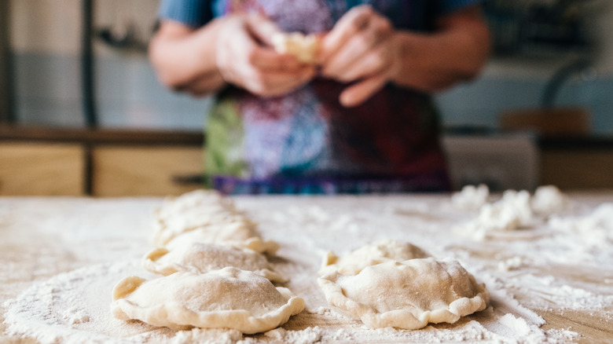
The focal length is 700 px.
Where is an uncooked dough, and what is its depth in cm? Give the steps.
Location: (207, 301)
Endpoints: (114, 298), (302, 303)
Apparent size = √((302 - 114)² + (303 - 298)²) = 188 px
Actual size ≈ 9.5 cm
Depth = focal length × actual size / apparent size = 700 × 9.5 / 188 = 35.4 cm
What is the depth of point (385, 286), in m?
0.37
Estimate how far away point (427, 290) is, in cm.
36.7
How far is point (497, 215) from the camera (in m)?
0.51
